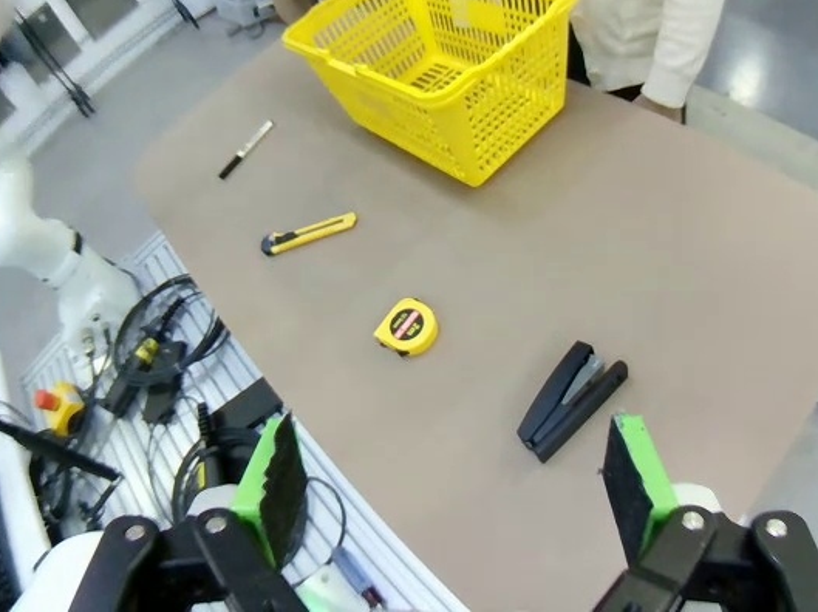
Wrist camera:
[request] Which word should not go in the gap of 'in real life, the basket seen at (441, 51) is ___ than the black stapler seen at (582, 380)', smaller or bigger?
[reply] Smaller
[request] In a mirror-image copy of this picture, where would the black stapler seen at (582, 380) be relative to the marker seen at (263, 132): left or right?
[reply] Left
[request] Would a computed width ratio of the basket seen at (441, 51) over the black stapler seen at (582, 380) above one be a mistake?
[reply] No
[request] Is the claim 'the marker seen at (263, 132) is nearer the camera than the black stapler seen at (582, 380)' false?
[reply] Yes
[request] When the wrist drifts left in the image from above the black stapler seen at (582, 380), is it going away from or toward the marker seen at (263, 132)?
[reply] Toward
